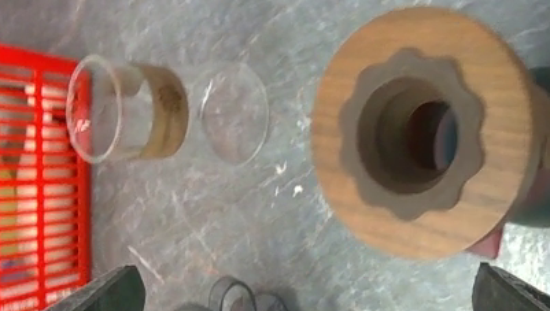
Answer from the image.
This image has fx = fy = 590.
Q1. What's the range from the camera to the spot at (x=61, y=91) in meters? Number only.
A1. 0.654

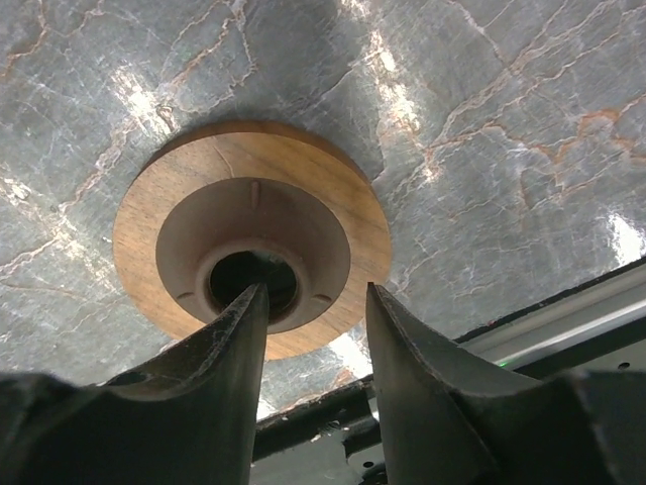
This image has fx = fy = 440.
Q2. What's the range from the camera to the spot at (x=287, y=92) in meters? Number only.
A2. 0.139

